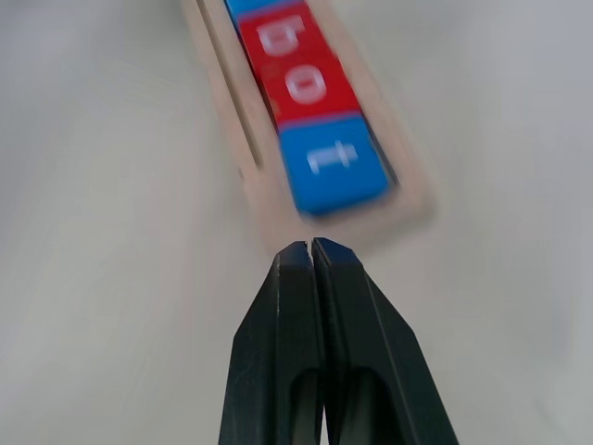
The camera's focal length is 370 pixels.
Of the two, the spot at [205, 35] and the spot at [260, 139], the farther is the spot at [205, 35].
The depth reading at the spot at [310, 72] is 12.8 centimeters.
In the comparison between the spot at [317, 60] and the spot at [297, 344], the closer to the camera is the spot at [297, 344].
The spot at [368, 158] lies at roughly 11.4 centimeters from the camera.
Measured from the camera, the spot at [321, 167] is 11.4 centimeters away.
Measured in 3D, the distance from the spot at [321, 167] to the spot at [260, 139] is 2.7 centimeters.
